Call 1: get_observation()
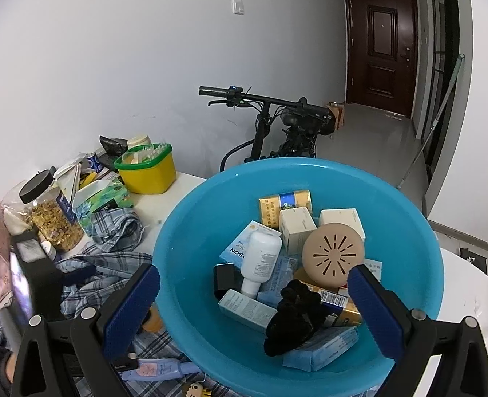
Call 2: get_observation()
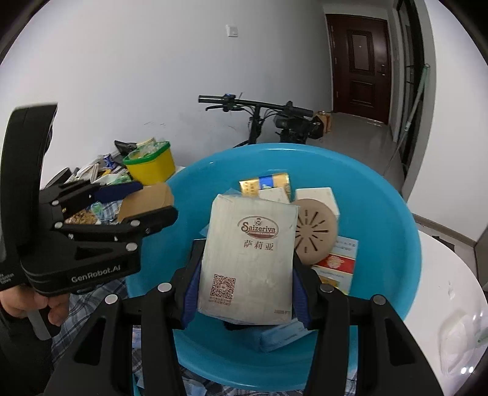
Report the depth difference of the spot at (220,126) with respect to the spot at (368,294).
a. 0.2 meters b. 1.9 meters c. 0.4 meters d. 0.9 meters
d

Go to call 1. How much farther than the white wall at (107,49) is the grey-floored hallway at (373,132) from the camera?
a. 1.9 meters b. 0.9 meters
a

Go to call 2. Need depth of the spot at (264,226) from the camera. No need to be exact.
0.1 meters

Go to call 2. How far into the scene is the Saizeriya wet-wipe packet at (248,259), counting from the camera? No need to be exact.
0.1 meters

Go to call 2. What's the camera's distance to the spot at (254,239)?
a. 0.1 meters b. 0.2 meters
a

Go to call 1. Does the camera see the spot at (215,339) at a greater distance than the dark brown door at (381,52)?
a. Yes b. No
b

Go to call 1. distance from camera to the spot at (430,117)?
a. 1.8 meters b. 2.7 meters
a

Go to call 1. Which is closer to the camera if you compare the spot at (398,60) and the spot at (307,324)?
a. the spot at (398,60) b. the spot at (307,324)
b

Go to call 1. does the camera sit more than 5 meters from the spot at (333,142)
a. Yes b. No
b

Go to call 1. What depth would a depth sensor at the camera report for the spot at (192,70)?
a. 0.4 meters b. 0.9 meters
b

